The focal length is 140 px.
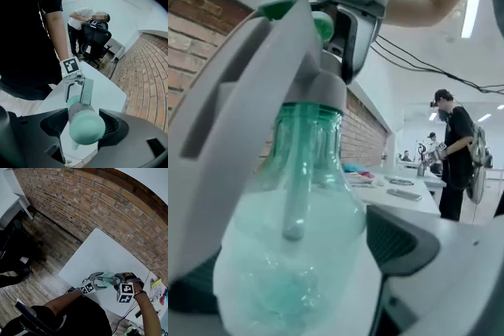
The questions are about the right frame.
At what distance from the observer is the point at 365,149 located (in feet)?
5.659

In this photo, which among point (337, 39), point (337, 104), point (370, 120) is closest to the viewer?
point (337, 104)

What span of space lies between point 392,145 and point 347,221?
9.934ft

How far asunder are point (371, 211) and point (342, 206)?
21 mm

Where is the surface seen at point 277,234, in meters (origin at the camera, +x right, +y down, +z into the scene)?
(-0.028, 0.036, 0.068)

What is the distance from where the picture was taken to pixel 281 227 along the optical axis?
6.8 cm

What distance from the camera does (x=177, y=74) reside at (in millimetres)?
164

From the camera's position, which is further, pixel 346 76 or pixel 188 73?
pixel 188 73

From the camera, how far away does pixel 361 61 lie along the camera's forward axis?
0.366ft

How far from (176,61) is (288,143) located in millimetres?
454

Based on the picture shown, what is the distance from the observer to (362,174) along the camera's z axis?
3.188 feet

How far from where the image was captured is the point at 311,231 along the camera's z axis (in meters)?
0.071

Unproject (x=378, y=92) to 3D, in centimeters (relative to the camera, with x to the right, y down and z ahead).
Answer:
(51.2, -81.8, 147.3)

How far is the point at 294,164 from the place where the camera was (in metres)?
0.075

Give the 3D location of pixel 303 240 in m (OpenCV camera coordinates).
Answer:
(-0.015, 0.038, 0.070)

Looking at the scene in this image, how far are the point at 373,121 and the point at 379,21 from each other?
6.250 ft

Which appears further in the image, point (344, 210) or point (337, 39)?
point (337, 39)

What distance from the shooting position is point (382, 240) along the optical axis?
81 mm

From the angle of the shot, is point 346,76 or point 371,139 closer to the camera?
point 346,76

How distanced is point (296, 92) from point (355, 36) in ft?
0.318

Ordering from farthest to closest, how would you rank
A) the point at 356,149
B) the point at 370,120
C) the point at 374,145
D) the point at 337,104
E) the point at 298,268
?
the point at 374,145, the point at 370,120, the point at 356,149, the point at 337,104, the point at 298,268

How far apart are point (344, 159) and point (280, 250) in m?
1.154

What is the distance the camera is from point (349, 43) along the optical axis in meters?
0.106
